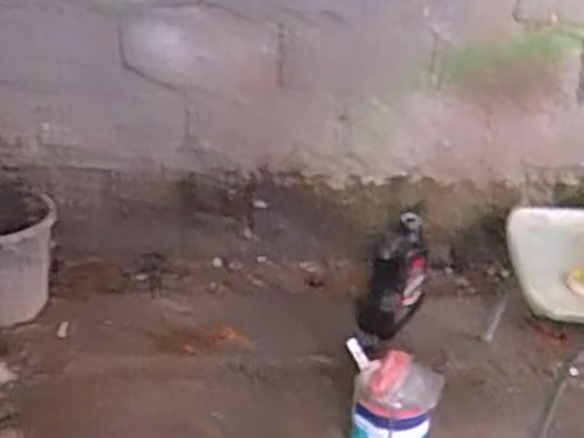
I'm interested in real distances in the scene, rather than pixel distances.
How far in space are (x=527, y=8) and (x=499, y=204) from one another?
568 millimetres

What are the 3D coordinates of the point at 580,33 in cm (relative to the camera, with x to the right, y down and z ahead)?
(70.6, -45.7, 206.7)

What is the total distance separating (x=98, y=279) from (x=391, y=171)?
0.864 meters

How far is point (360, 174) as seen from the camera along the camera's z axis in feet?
7.594

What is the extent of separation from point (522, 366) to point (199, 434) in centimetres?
77.3

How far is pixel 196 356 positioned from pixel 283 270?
409 millimetres

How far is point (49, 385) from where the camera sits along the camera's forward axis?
2.043 metres

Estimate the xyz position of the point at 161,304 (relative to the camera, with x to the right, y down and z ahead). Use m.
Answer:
(-0.335, 0.222, 2.283)

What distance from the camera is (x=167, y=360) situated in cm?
214.0

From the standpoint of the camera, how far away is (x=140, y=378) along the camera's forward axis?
208.4 centimetres

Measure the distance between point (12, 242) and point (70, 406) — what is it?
1.317 ft

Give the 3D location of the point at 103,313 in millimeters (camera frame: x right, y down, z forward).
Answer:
(-464, 235, 2208)

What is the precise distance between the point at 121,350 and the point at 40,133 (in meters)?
0.665

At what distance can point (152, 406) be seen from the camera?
81.16 inches

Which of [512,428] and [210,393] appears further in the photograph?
[210,393]

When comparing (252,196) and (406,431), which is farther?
(252,196)

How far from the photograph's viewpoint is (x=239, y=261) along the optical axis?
2.503 meters

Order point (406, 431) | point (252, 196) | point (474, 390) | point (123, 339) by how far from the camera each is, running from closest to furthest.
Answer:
point (406, 431) → point (474, 390) → point (123, 339) → point (252, 196)

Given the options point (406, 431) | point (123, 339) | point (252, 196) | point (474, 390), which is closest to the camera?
point (406, 431)

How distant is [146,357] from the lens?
2.137 meters

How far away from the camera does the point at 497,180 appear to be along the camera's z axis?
90.47 inches

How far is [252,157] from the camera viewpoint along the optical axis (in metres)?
2.325

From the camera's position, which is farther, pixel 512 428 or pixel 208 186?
pixel 208 186
